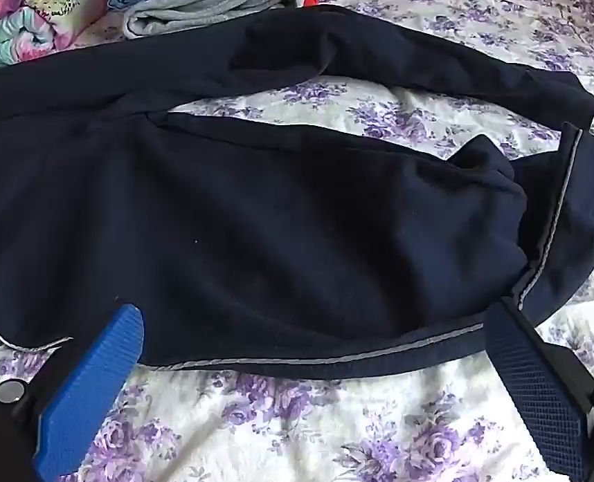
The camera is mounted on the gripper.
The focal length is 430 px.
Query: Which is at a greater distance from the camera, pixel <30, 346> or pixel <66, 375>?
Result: pixel <30, 346>
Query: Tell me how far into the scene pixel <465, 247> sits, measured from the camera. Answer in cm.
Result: 24.2cm
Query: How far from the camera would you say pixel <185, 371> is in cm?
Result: 21.5cm
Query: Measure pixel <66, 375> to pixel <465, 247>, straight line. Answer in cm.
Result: 22.3cm
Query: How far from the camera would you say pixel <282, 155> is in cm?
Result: 31.2cm
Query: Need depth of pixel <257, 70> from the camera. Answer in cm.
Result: 37.9cm
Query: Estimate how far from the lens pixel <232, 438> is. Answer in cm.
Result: 18.8cm
